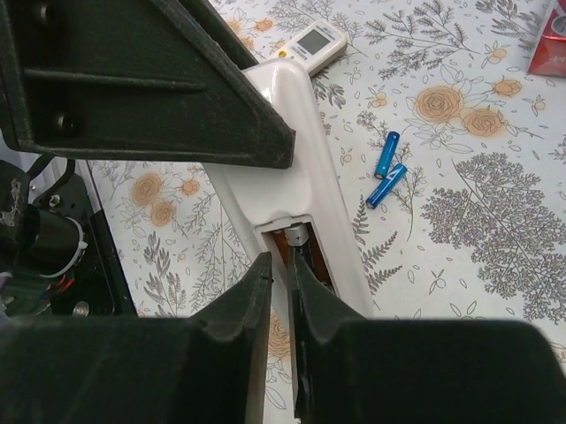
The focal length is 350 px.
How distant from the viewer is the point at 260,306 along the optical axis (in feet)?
0.302

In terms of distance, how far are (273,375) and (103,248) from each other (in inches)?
8.94

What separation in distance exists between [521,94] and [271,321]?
27.9 centimetres

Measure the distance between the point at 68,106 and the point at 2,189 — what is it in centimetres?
22.4

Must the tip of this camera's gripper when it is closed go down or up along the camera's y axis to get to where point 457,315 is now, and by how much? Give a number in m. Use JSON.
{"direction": "down", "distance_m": 0.051}

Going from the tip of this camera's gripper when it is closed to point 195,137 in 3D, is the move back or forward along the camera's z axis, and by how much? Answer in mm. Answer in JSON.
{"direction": "back", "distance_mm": 36}

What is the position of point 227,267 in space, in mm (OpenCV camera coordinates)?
(-50, 46, 311)

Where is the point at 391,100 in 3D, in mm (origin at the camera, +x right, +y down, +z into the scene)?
(101, -108, 323)

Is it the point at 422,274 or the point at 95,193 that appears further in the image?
the point at 95,193

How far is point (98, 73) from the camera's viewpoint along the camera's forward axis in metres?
0.102

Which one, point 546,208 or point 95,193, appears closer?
point 546,208

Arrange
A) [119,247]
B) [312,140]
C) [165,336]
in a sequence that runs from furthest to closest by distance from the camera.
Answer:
[119,247] → [312,140] → [165,336]

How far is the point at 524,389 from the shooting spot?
0.030 meters

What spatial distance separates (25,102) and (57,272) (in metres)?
0.304

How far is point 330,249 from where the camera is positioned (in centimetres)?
13.9

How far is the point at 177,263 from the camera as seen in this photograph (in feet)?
1.079

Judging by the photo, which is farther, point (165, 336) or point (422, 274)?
point (422, 274)

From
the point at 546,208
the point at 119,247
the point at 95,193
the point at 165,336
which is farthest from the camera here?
the point at 95,193

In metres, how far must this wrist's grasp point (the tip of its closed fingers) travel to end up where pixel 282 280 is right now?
0.014

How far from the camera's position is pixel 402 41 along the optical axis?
1.129ft

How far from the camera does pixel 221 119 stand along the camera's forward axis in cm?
11.1

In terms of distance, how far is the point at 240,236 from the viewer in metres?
0.143

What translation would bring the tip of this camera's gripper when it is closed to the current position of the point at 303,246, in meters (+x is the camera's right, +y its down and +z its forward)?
(0.010, -0.006, -0.003)

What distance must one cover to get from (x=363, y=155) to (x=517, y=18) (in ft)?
0.627

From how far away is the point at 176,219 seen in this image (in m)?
0.348

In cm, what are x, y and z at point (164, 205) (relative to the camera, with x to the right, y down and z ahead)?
(-12.3, -1.1, 36.0)

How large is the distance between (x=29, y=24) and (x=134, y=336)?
10.2cm
